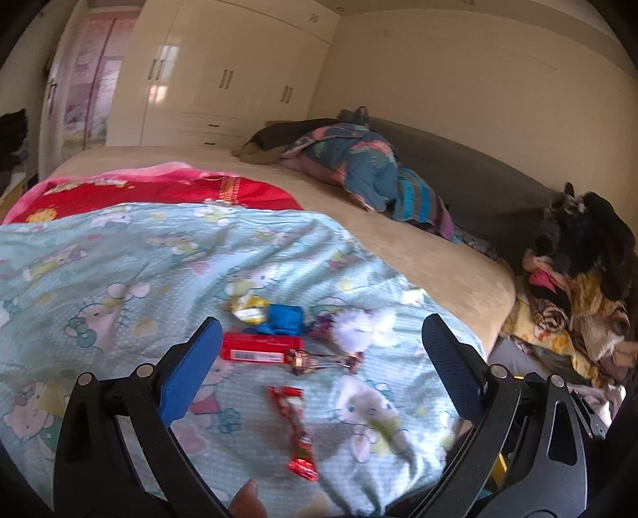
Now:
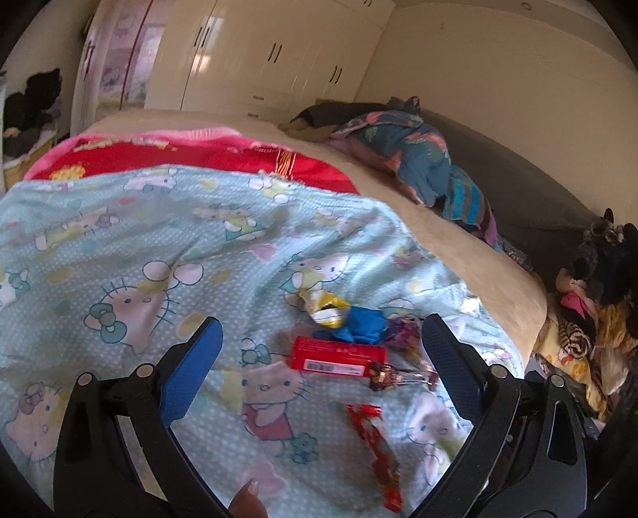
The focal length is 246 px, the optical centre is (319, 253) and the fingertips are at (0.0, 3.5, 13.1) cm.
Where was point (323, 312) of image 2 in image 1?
[245, 311]
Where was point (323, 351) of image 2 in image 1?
[246, 342]
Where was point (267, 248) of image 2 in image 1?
[203, 265]
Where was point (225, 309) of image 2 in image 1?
[166, 313]
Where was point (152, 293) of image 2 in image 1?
[114, 307]
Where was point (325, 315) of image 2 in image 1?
[247, 314]
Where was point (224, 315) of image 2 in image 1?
[166, 317]
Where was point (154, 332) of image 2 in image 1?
[115, 334]
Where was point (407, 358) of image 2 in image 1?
[329, 345]
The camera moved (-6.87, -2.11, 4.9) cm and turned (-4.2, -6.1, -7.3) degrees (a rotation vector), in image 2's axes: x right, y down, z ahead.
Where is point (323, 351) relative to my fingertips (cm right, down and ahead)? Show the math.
In image 1: (246, 342)
Lens distortion: too large to triangulate
Depth ≈ 21.6 cm
Right of the camera ≈ 0.4 cm
Down from the camera ≈ 9.1 cm
Offset = (right, down, depth) - fingertips = (0.4, 9.1, 21.6) - (0.0, 3.5, 13.1) = (0.4, 5.6, 8.5) cm
Between the fingers? no
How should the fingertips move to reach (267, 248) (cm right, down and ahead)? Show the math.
In image 1: (203, 265)
Lens distortion: too large to triangulate
Depth ≈ 29.4 cm
Right of the camera = (x - centre x) · depth / focal length = (267 - 319) · 29.4 / 246 = -6.2 cm
Down from the camera = (y - centre y) · depth / focal length = (248 - 253) · 29.4 / 246 = -0.6 cm
Offset = (right, down, depth) - fingertips = (-6.2, -0.6, 29.4) - (0.0, 3.5, 13.1) = (-6.2, -4.1, 16.3) cm
Between the fingers? no
